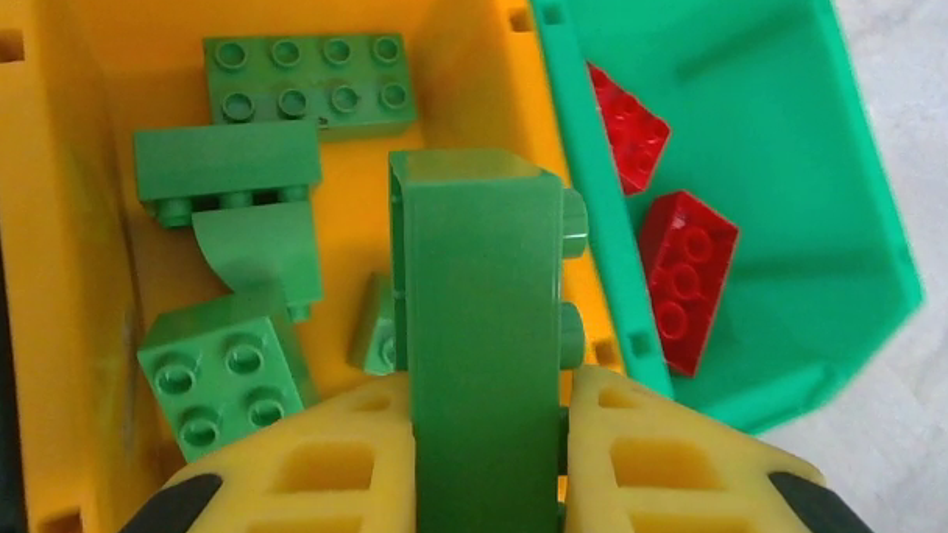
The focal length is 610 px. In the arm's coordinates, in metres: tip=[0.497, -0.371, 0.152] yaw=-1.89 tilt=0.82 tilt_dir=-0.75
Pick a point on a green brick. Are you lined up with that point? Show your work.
Green brick: pixel (477, 317)
Where the gripper would land if lowered vertically: (492, 409)
Gap right in the picture ≈ -0.010 m
Gap up in the picture ≈ 0.012 m
Picture right, in the arm's axes = (cos(yaw), sin(yaw)) = (cos(-1.89), sin(-1.89)) = (-0.314, -0.949)
Picture up, in the arm's axes = (-sin(yaw), cos(yaw)) = (0.949, -0.314)
Move = gap right × picture right + gap up × picture up = -0.010 × (-0.314, -0.949) + 0.012 × (0.949, -0.314) = (0.015, 0.006) m
Target = tip + move = (0.497, -0.371) + (0.015, 0.006) = (0.512, -0.365) m
Length of the move = √(0.015² + 0.006²) = 0.016 m
Lined up (within 0.02 m)? 0.016 < 0.02, so yes
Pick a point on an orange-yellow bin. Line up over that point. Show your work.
Orange-yellow bin: pixel (60, 192)
Where the gripper would land if lowered vertically: (492, 409)
Gap right in the picture ≈ -0.069 m
Gap up in the picture ≈ 0.037 m
Picture right, in the arm's axes = (cos(yaw), sin(yaw)) = (cos(-1.89), sin(-1.89)) = (-0.314, -0.949)
Picture up, in the arm's axes = (-sin(yaw), cos(yaw)) = (0.949, -0.314)
Move = gap right × picture right + gap up × picture up = -0.069 × (-0.314, -0.949) + 0.037 × (0.949, -0.314) = (0.057, 0.054) m
Target = tip + move = (0.497, -0.371) + (0.057, 0.054) = (0.554, -0.317) m
Length of the move = √(0.057² + 0.054²) = 0.079 m
Already lined up (within 0.02 m)? 0.079 ≥ 0.02, so no
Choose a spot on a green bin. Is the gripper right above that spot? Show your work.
Green bin: pixel (777, 114)
Where the gripper would land if lowered vertically: (492, 409)
Gap right in the picture ≈ 0.148 m
Gap up in the picture ≈ 0.093 m
Picture right, in the arm's axes = (cos(yaw), sin(yaw)) = (cos(-1.89), sin(-1.89)) = (-0.314, -0.949)
Picture up, in the arm's axes = (-sin(yaw), cos(yaw)) = (0.949, -0.314)
Move = gap right × picture right + gap up × picture up = 0.148 × (-0.314, -0.949) + 0.093 × (0.949, -0.314) = (0.042, -0.170) m
Target = tip + move = (0.497, -0.371) + (0.042, -0.170) = (0.539, -0.541) m
Length of the move = √(0.042² + (-0.170)²) = 0.175 m
Lined up (within 0.02 m)? 0.175 ≥ 0.02, so no
